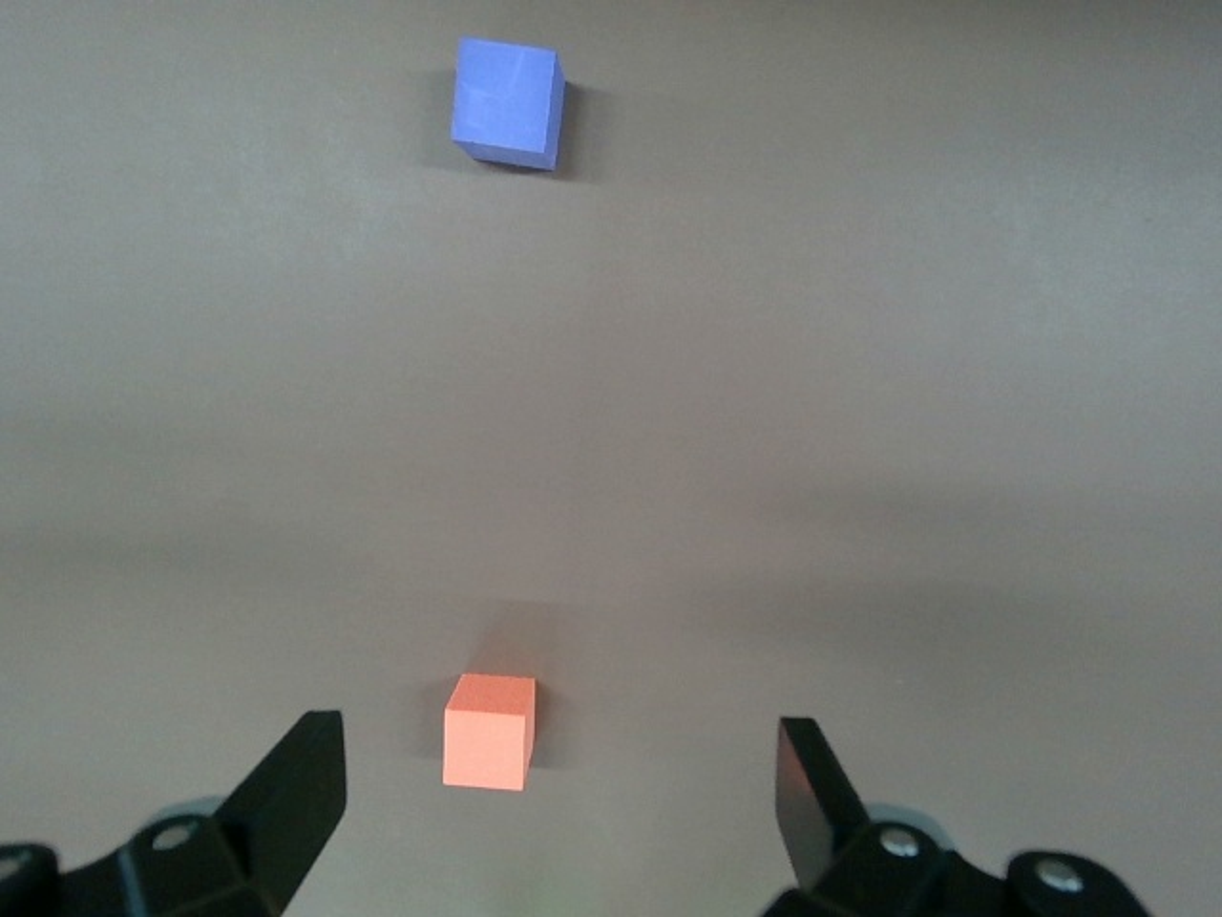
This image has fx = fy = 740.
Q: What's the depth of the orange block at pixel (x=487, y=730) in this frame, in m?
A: about 0.544 meters
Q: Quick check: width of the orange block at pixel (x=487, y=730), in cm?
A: about 6.6 centimeters
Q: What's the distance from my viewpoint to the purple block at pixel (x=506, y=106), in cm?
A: about 45.3 centimeters
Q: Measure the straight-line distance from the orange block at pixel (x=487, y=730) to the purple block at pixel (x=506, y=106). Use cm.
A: about 42.9 centimeters
